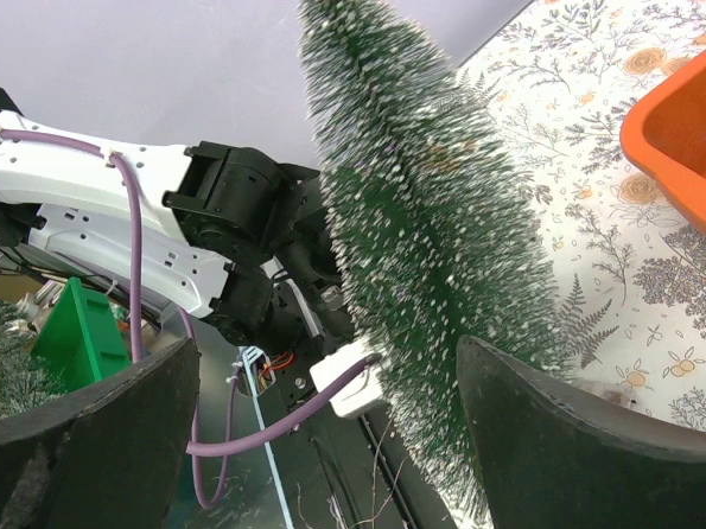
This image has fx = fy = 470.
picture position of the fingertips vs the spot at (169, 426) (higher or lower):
higher
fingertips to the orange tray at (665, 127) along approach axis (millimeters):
266
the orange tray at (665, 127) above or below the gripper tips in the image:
above
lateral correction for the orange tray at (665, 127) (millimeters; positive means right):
280
